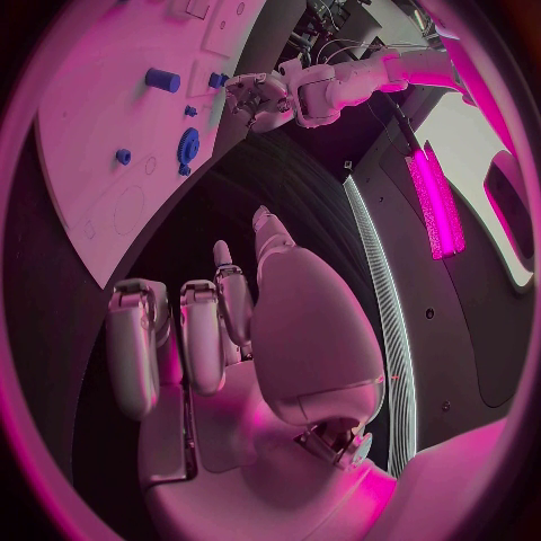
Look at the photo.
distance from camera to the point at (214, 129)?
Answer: around 13.2 inches
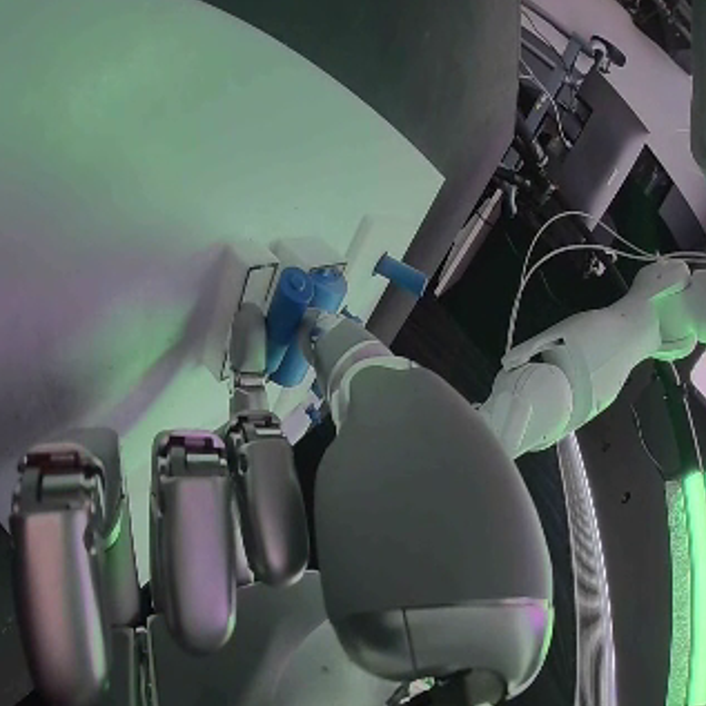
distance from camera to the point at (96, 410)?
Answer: around 3.4 inches
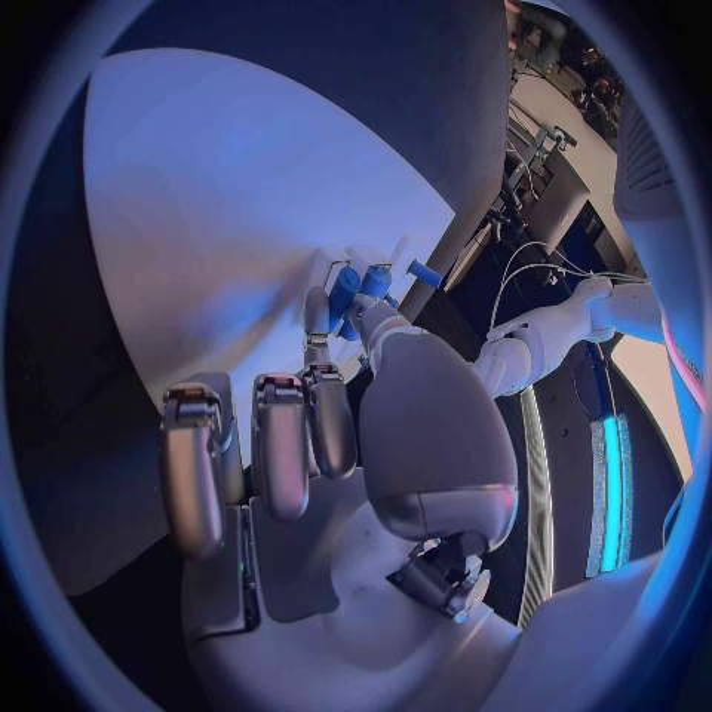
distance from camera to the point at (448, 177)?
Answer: around 7.0 inches
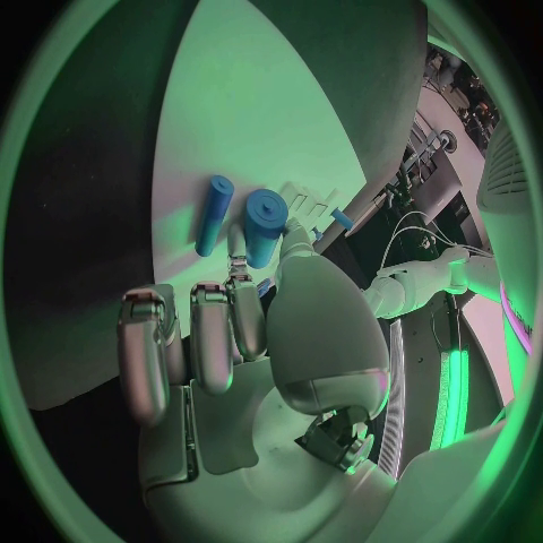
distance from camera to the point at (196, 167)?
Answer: around 2.7 inches
